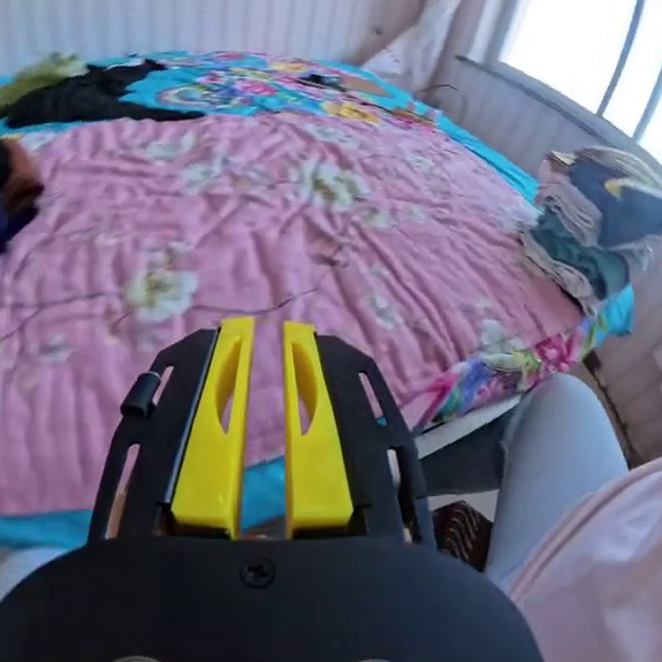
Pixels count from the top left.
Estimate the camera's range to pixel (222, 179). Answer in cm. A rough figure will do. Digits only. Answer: 58
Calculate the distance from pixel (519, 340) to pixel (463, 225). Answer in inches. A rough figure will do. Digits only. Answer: 12
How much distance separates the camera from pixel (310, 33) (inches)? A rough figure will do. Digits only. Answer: 62
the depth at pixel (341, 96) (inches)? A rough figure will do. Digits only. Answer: 47
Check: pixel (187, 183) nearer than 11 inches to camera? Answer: No.
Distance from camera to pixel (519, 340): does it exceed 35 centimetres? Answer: Yes.
